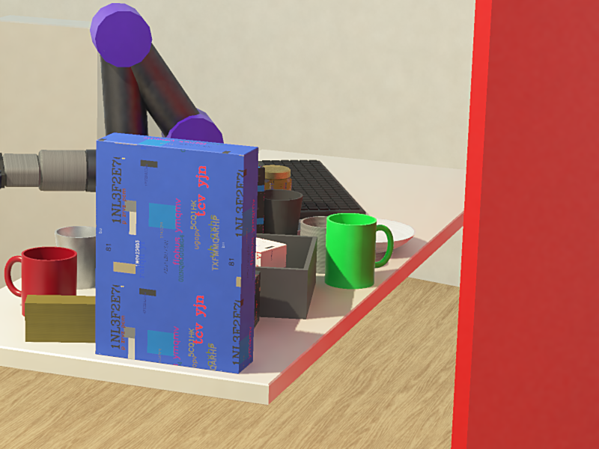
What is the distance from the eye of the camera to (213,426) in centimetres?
473.2

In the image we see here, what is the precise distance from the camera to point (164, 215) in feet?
7.924

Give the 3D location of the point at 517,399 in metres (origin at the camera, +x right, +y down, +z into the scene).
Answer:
(0.310, 0.249, 2.609)

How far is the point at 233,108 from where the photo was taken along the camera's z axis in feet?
21.101

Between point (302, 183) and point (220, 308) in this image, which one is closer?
point (220, 308)

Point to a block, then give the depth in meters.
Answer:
(60, 319), 2.533 meters

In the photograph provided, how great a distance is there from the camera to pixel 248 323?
2.448 meters

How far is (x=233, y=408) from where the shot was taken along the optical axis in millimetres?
4869

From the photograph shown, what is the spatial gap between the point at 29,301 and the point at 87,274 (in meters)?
0.267

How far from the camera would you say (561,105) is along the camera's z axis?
269.8 cm

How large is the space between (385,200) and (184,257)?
1074 mm

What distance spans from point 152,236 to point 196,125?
520 mm

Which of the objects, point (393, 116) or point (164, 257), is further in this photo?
point (393, 116)

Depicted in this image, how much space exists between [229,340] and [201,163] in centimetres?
24.0

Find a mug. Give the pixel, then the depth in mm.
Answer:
(44, 272), 2618 mm

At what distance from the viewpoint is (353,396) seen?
498.5 cm

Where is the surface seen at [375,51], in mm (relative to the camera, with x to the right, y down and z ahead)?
(252, -575, 6083)

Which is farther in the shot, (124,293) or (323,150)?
(323,150)

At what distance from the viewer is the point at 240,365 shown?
7.995ft
